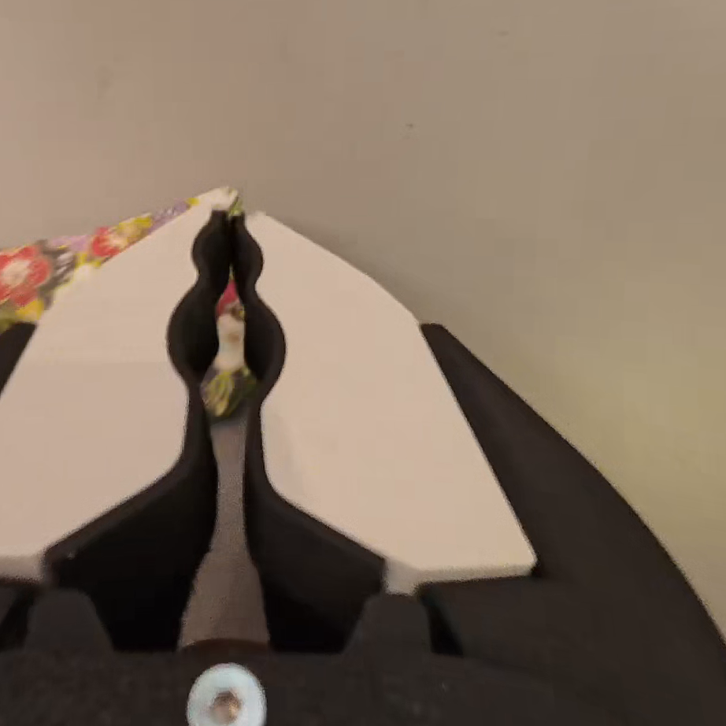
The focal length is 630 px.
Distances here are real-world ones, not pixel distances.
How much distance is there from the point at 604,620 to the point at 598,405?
104 mm

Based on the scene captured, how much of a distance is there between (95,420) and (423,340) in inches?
1.86

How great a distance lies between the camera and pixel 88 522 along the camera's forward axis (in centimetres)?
6.5

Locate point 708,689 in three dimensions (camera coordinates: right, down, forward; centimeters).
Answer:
(2.8, 2.7, 6.6)

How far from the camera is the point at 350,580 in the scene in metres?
0.07

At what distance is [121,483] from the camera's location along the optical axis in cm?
6.9

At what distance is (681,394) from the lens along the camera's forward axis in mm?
167

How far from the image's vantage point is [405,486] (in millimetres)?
76

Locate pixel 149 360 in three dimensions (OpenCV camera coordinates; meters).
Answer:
(-0.030, 0.000, 0.084)

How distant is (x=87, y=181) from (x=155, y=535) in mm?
146

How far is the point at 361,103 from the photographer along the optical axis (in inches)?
7.08

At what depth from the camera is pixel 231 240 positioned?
0.12 metres

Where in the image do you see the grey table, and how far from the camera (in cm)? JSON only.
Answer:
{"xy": [542, 4], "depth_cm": 18.3}

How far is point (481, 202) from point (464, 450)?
10.9cm

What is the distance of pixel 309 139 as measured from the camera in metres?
0.18
